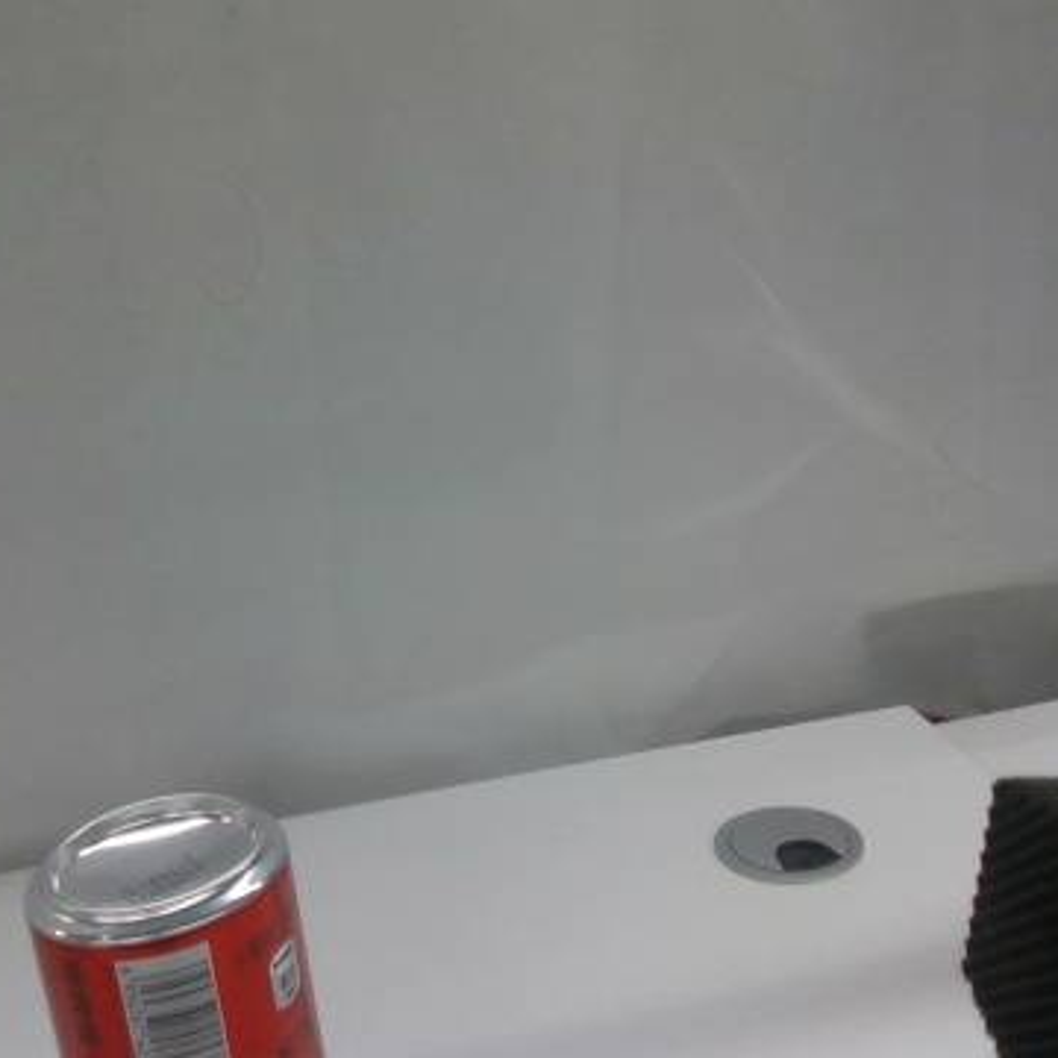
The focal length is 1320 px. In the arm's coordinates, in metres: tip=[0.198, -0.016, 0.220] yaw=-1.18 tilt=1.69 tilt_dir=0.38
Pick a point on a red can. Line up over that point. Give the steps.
Red can: pixel (183, 938)
Spot straight below the gripper: below the image
Error right in the image ≈ -0.055 m
Error up in the image ≈ 0.130 m
Image right, in the arm's axes = (cos(yaw), sin(yaw)) = (cos(-1.18), sin(-1.18)) = (0.381, -0.925)
Image up, in the arm's axes = (-sin(yaw), cos(yaw)) = (0.925, 0.381)
Move = error right · image right + error up · image up = -0.055 · (0.381, -0.925) + 0.130 · (0.925, 0.381) = (0.099, 0.100) m
New position = tip + move = (0.198, -0.016) + (0.099, 0.100) = (0.297, 0.084) m
Distance to move = √(0.099² + 0.100²) = 0.141 m
Lined up before moving (within 0.02 m)? 0.141 ≥ 0.02, so no
